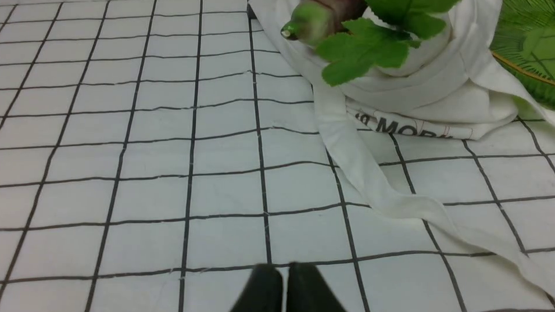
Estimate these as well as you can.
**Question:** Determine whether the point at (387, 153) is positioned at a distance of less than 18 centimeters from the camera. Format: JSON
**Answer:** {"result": false}

